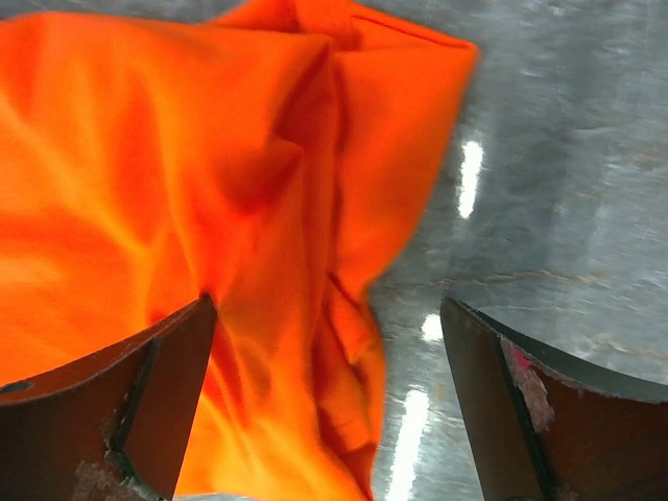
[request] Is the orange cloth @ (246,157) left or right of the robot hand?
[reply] left
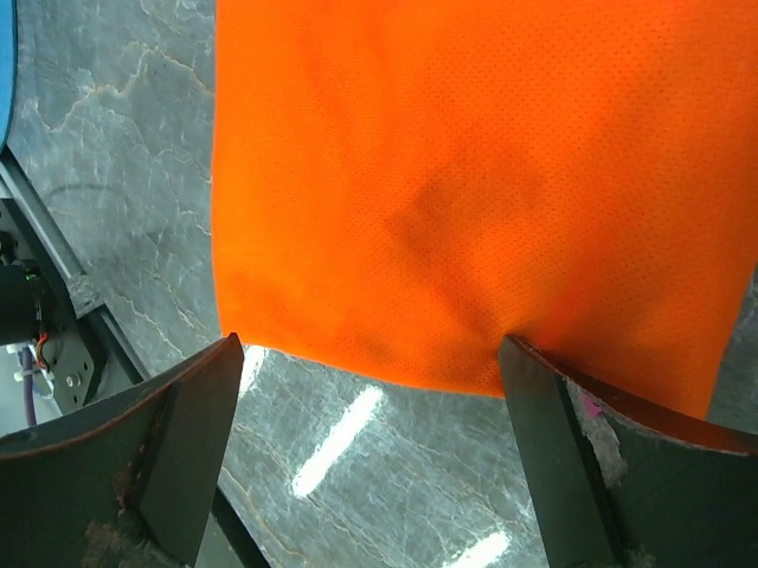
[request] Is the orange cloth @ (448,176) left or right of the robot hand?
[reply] right
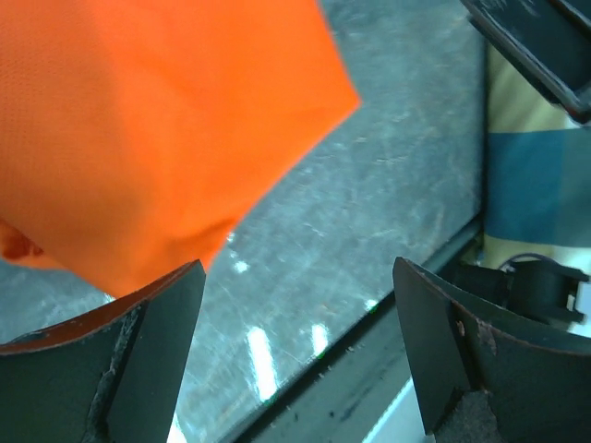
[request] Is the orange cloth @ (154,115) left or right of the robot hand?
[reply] left
